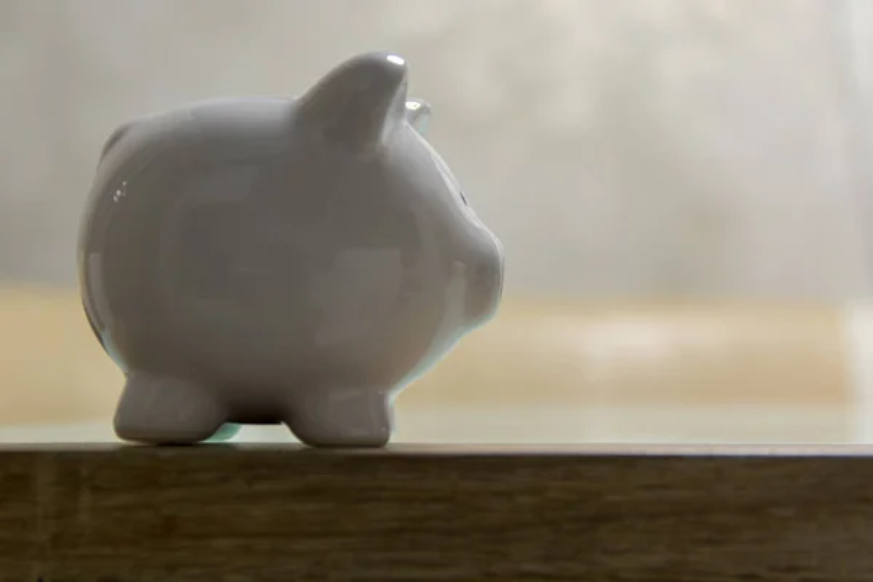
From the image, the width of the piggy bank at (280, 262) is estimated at 4 in.
